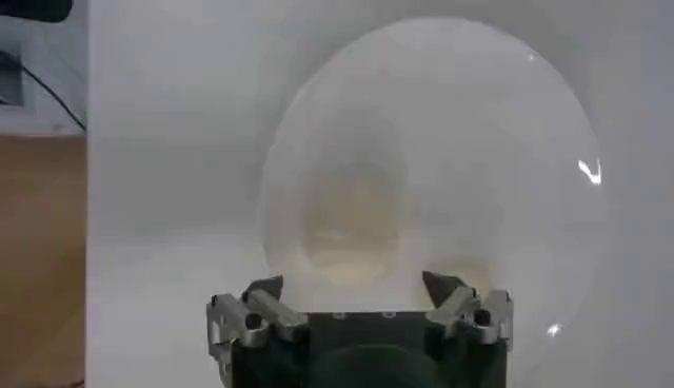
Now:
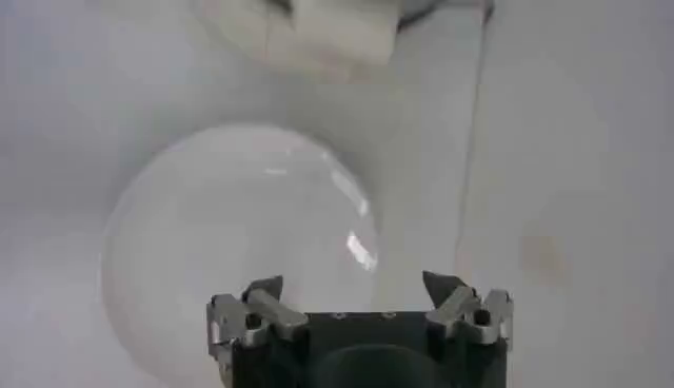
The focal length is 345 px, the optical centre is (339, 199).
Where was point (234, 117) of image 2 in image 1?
[396, 16]
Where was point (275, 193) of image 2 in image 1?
[461, 116]
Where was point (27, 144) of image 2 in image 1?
[160, 84]
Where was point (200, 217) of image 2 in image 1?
[371, 158]
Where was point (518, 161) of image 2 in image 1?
out of view
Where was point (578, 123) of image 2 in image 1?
out of view
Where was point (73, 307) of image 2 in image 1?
[236, 285]
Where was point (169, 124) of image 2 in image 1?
[316, 36]
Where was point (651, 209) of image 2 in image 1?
out of view
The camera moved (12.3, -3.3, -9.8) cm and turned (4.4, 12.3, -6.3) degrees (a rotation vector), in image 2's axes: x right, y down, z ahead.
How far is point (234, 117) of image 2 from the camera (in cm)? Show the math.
Match in image 1: (396, 16)
Lens distortion: small
Without the rotation = (396, 16) rotated by (-4.4, -12.3, 6.3) degrees = (338, 54)
Shift in x = 338 - 234 = 104 px
Pixels from centre = 338 - 339 = -1 px
Depth = (focal length * move right - pixels from centre * move ahead) / shift = (345 * 12.3 - (-1) * (-9.8)) / 104 = (4243.5 - 9.8) / 104 = 4233.7 / 104 = 40.7 cm
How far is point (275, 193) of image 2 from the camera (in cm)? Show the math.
Match in image 1: (461, 116)
Lens distortion: small
Without the rotation = (461, 116) rotated by (-4.4, -12.3, 6.3) degrees = (388, 156)
Shift in x = 388 - 275 = 113 px
Pixels from centre = 388 - 339 = 49 px
Depth = (focal length * move right - pixels from centre * move ahead) / shift = (345 * 12.3 - 49 * (-9.8)) / 113 = (4243.5 - (-480.2)) / 113 = 4723.7 / 113 = 41.8 cm
